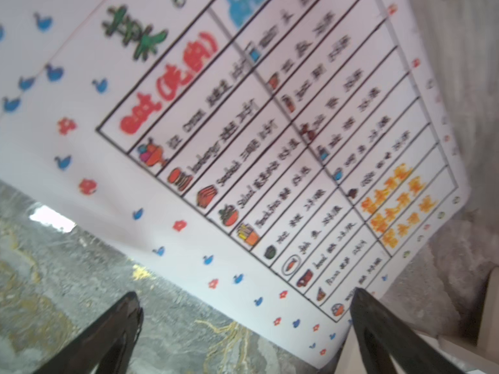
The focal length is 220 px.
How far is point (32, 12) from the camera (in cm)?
8.0
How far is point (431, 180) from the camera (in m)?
0.178
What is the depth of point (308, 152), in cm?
13.3
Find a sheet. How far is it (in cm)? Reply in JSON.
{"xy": [228, 125], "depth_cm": 11.3}
